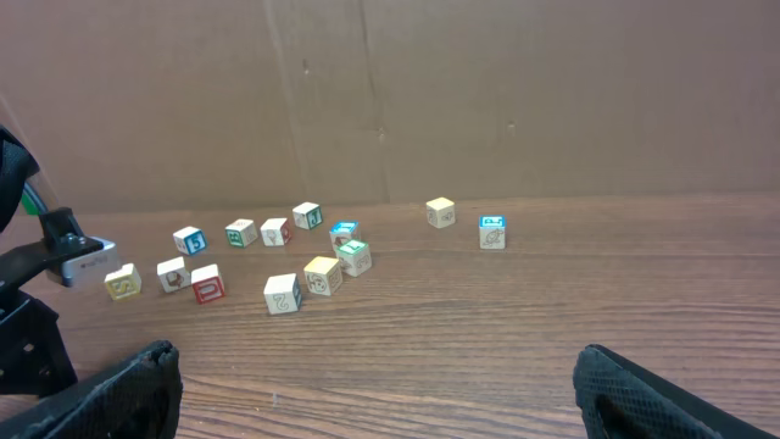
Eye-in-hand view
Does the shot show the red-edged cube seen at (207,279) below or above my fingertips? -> In the shot, the red-edged cube seen at (207,279) is above the fingertips.
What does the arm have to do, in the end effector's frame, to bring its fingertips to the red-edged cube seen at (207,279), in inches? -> Measured from the fingertips in the gripper's own frame, the red-edged cube seen at (207,279) lies 8.2 in to the left, 7.2 in down and 12.2 in forward.
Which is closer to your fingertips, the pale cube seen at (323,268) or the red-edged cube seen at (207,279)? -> Of the pale cube seen at (323,268) and the red-edged cube seen at (207,279), the one the claw is nearest to is the pale cube.
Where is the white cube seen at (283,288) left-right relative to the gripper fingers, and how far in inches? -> The lateral move that lines the hand up with the white cube seen at (283,288) is 4.3 in to the left.
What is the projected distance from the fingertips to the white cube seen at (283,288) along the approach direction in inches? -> Measured along the approach axis, the fingertips are short of the white cube seen at (283,288) by 10.8 in.
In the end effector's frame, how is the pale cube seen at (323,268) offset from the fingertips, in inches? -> Measured from the fingertips in the gripper's own frame, the pale cube seen at (323,268) lies 2.8 in to the left, 6.4 in down and 11.9 in forward.
